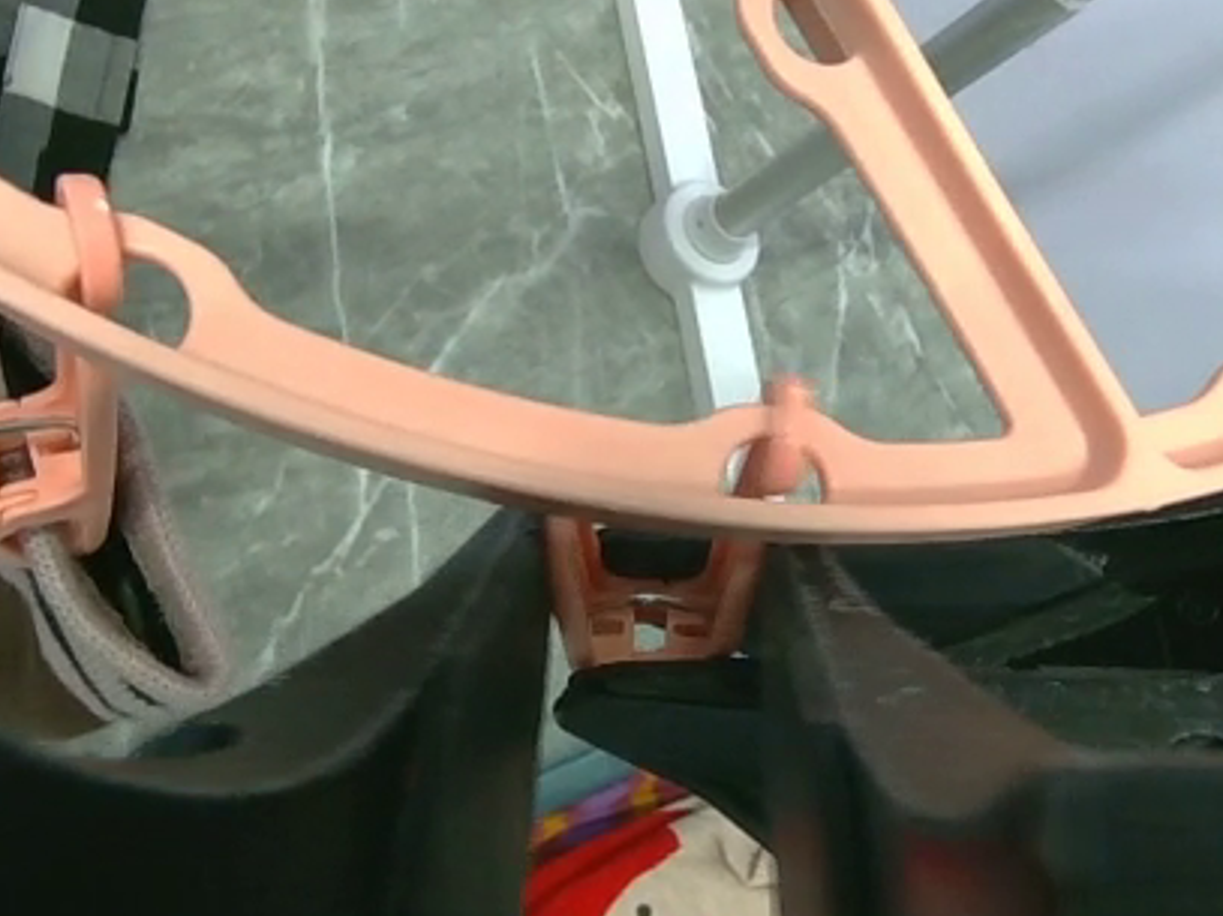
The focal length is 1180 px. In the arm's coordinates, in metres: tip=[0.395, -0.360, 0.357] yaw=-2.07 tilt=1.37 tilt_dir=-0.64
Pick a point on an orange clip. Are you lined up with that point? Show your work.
Orange clip: pixel (602, 608)
Going straight down, the gripper lands at: (661, 531)
Error right in the picture ≈ -0.007 m
Error up in the picture ≈ -0.011 m
Picture right, in the arm's axes = (cos(yaw), sin(yaw)) = (cos(-2.07), sin(-2.07)) = (-0.479, -0.878)
Picture up, in the arm's axes = (-sin(yaw), cos(yaw)) = (0.878, -0.479)
Move = error right × picture right + error up × picture up = -0.007 × (-0.479, -0.878) + (-0.011) × (0.878, -0.479) = (-0.006, 0.011) m
Target = tip + move = (0.395, -0.360) + (-0.006, 0.011) = (0.389, -0.349) m
Length of the move = √((-0.006)² + 0.011²) = 0.013 m
Lined up (within 0.02 m)? 0.013 < 0.02, so yes
